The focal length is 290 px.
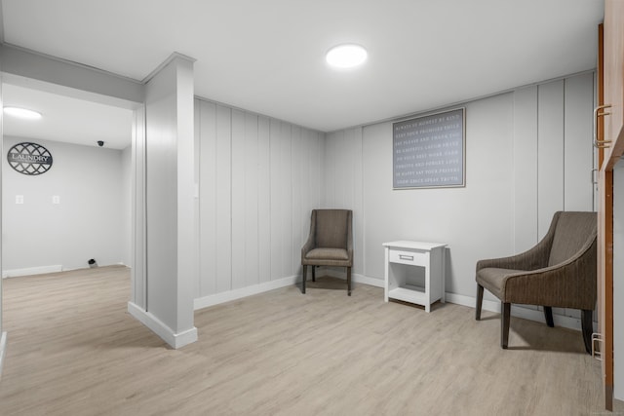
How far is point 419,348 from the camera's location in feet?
7.32

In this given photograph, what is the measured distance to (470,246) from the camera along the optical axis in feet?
10.4

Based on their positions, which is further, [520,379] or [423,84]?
[423,84]

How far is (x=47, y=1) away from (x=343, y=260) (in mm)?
3197

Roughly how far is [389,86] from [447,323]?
2306 millimetres

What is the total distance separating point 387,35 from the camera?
200cm

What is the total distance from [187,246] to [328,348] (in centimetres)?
135

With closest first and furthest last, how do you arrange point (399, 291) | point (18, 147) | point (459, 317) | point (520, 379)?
1. point (520, 379)
2. point (459, 317)
3. point (399, 291)
4. point (18, 147)

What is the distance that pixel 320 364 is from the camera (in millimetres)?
2010

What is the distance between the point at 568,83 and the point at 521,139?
1.83 ft

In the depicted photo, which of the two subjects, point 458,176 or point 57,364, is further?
point 458,176

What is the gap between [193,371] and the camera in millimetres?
1922

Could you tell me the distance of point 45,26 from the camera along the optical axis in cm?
190

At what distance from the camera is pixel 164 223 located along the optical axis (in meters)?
2.42

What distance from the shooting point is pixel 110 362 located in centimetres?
203

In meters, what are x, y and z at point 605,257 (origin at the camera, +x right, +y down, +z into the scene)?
(1.51, 0.26, 1.50)

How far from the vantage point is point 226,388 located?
1750 millimetres

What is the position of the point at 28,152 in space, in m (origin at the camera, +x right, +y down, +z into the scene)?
(-4.71, -0.92, 4.86)

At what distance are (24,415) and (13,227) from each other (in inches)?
185

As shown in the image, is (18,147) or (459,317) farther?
(18,147)

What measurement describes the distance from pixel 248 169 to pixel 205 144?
1.96 feet

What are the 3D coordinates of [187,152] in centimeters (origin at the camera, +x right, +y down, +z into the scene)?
(-98, -44, 230)

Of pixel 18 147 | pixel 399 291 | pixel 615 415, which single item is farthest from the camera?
pixel 18 147
